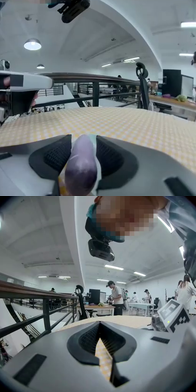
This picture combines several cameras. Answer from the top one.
* **3D distance between pixel (x=31, y=69) and pixel (x=90, y=66):** 5.20 m.
* **farthest of pixel (x=90, y=66) and pixel (x=128, y=52):** Pixel (x=90, y=66).
* **pixel (x=113, y=75) distance from lens:** 6.94 m.
* **depth to pixel (x=31, y=69):** 3.88 m.
